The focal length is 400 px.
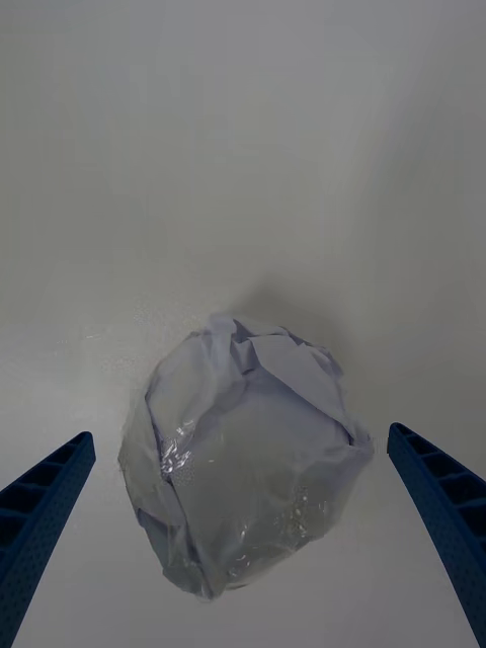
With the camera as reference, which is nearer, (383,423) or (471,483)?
(471,483)

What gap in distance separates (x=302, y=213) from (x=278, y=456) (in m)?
0.098

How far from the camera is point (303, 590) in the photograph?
168mm

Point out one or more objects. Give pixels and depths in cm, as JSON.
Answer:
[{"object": "trash", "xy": [248, 456], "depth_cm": 10.5}]

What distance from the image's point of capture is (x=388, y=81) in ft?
0.515

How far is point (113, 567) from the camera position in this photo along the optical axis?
0.170 meters

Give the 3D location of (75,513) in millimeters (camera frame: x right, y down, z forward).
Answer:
(-70, 80, 170)

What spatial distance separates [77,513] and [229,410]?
0.108 m

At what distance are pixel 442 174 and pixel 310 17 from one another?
82 mm

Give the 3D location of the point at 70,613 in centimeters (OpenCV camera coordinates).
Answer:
(-7.4, 12.5, 17.2)

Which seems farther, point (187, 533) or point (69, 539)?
point (69, 539)

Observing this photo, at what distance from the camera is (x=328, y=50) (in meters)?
0.157

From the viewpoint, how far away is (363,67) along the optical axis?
15.7cm

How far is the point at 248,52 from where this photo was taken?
158mm

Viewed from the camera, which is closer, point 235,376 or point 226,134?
point 235,376

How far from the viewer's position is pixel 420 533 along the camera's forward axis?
0.544ft

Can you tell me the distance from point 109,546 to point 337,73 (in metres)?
0.218

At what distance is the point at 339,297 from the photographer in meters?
0.162
